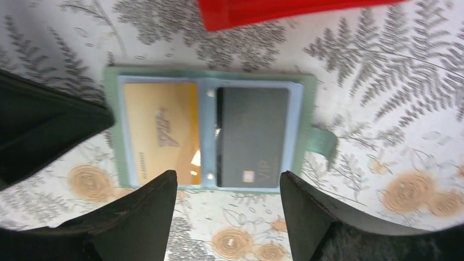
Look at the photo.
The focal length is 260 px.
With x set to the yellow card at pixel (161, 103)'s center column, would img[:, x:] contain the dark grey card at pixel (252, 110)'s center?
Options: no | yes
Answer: yes
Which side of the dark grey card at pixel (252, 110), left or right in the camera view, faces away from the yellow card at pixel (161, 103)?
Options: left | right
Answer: right
